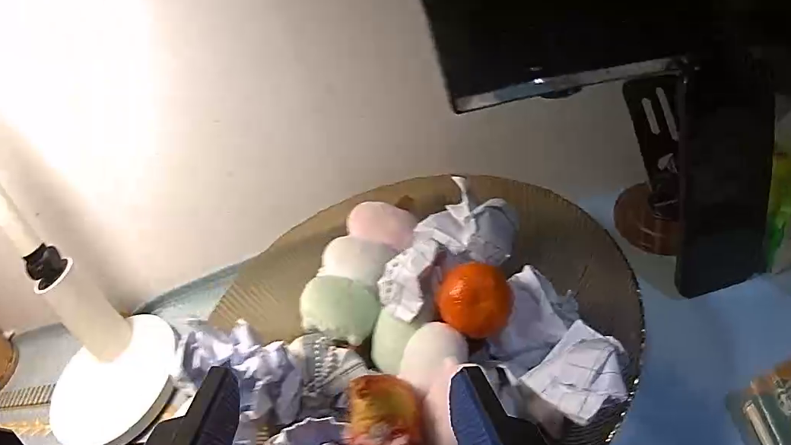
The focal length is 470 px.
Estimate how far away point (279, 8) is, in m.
0.294
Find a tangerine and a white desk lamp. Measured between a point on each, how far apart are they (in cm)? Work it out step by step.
Tangerine: pixel (474, 299), depth ≈ 22.4 cm
White desk lamp: pixel (108, 388), depth ≈ 38.4 cm
Offset in the image plane ≈ 29.9 cm
Depth offset = 38.4 − 22.4 = 16.0 cm
Distance = √(offset in the image plane² + depth offset²) = √(29.9² + 16.0²) = 33.9 cm
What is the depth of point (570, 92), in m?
0.220
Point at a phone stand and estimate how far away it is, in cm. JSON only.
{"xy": [709, 173], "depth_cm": 22.3}
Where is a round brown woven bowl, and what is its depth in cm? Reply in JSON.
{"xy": [579, 234], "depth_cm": 26.3}
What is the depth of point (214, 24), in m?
0.300
